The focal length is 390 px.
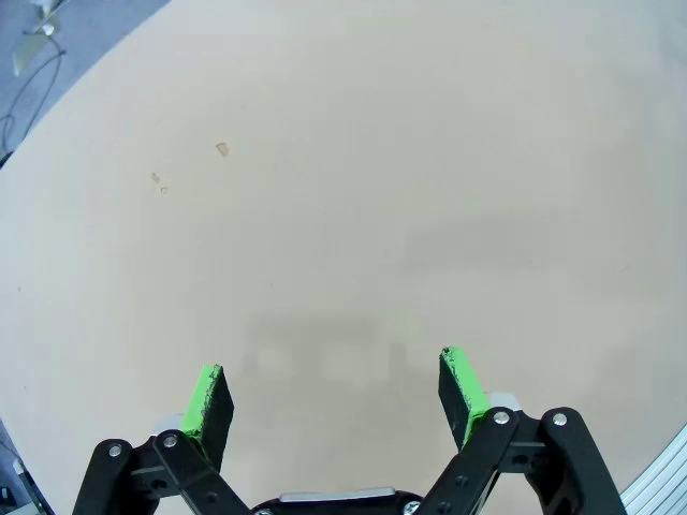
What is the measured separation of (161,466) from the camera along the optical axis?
8.6 cm

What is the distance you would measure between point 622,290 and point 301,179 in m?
0.247

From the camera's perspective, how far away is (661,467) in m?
0.217

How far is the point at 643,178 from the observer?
9.57 inches

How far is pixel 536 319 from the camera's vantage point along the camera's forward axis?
0.241m

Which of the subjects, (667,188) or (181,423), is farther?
(667,188)

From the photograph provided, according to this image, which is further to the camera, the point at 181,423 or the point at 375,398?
the point at 375,398

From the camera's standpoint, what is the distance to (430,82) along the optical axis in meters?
0.262

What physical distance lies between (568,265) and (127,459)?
271mm

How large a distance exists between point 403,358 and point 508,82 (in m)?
0.223

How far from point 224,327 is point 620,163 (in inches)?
12.78

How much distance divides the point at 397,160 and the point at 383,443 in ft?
0.629

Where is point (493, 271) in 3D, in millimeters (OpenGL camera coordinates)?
(94, 4, -246)

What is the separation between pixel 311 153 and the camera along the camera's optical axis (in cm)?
26.2

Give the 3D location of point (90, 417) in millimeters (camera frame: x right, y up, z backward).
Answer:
(-214, -115, -254)

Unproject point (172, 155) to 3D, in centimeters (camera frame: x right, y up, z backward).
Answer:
(-13.9, 9.6, -27.0)

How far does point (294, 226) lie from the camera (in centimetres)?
25.8

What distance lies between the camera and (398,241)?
0.827 feet

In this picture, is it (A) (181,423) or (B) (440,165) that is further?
(B) (440,165)

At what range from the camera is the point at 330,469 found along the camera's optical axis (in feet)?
0.787

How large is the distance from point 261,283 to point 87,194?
0.183 metres
